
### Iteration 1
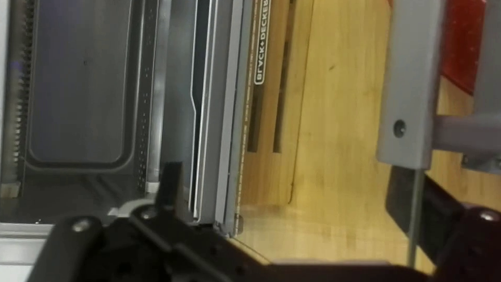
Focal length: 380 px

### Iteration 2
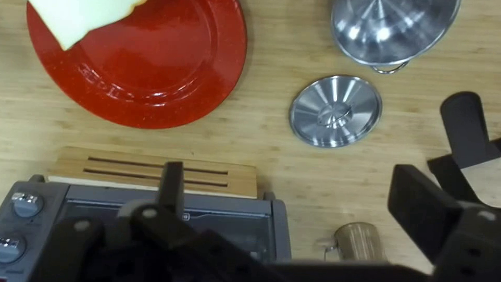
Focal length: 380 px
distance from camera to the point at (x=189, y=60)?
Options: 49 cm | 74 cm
49 cm

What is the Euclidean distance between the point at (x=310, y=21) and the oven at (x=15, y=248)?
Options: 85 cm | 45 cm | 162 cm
45 cm

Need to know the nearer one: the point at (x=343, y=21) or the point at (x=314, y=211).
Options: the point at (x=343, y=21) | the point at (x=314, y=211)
the point at (x=343, y=21)

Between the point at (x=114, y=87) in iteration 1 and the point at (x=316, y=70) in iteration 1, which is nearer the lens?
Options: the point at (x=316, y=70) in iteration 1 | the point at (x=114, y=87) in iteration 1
the point at (x=316, y=70) in iteration 1

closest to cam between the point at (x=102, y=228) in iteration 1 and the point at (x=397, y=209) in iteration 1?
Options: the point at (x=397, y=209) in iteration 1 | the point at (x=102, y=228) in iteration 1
the point at (x=102, y=228) in iteration 1

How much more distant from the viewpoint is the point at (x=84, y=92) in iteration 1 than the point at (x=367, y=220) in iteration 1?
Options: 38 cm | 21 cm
21 cm

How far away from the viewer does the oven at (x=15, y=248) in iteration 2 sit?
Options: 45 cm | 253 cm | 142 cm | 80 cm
45 cm

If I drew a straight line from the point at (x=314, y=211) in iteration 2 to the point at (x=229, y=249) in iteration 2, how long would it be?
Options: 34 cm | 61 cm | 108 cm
61 cm

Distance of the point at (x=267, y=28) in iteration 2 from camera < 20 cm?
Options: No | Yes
No

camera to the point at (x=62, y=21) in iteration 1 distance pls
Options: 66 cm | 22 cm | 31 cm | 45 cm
45 cm

